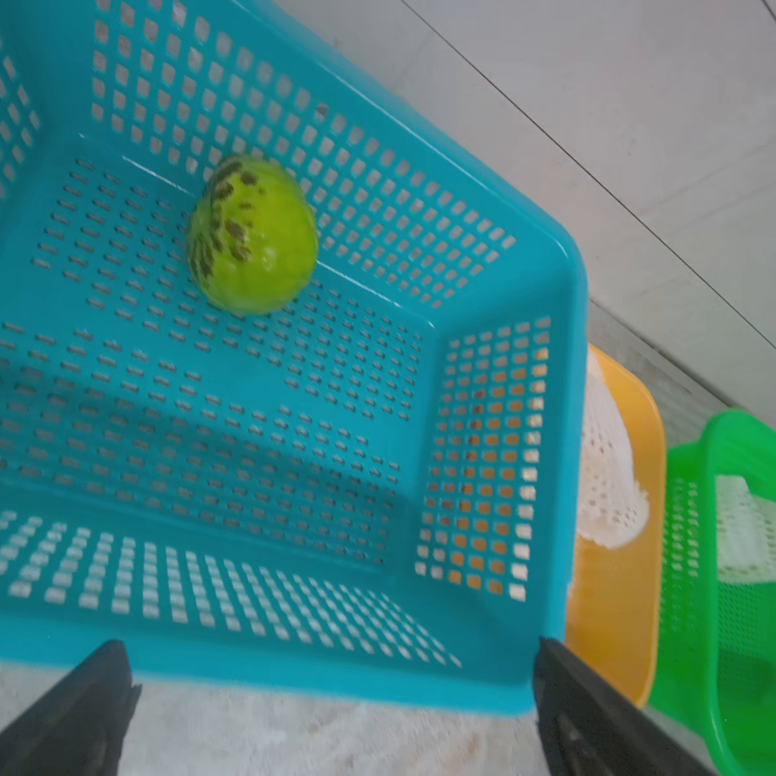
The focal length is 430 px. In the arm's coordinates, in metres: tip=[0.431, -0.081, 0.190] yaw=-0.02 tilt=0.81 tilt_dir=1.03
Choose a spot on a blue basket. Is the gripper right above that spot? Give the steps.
Blue basket: at (163, 645)
Going straight down, the gripper lands at: (219, 581)
Error right in the image ≈ -0.027 m
Error up in the image ≈ -0.012 m
Image right, in the arm's axes = (cos(yaw), sin(yaw)) = (cos(-0.02), sin(-0.02)) = (1.000, -0.020)
Image up, in the arm's axes = (-sin(yaw), cos(yaw)) = (0.020, 1.000)
Move = error right × image right + error up × image up = -0.027 × (1.000, -0.020) + (-0.012) × (0.020, 1.000) = (-0.027, -0.011) m
New position = tip + move = (0.431, -0.081) + (-0.027, -0.011) = (0.404, -0.092) m
Distance to move = √((-0.027)² + (-0.011)²) = 0.029 m
Lined up (within 0.02 m)? 0.029 ≥ 0.02, so no
